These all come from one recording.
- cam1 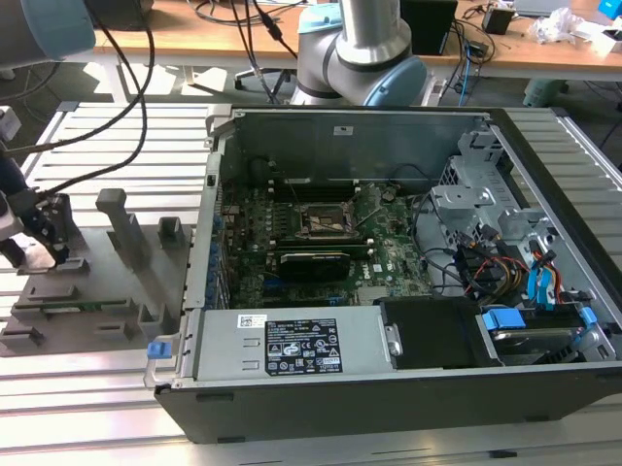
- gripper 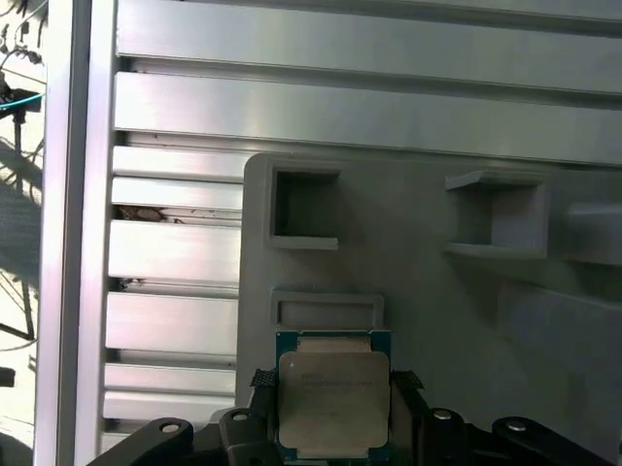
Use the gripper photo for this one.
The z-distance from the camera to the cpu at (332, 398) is 14.0cm.
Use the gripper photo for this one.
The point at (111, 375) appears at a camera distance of 21.1cm.
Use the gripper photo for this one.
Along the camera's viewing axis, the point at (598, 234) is 18.7cm out.
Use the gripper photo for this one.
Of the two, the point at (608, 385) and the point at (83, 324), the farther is the point at (83, 324).
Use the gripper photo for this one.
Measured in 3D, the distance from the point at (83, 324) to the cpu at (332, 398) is 14.9cm.
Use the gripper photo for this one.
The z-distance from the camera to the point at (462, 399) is 21.1cm.
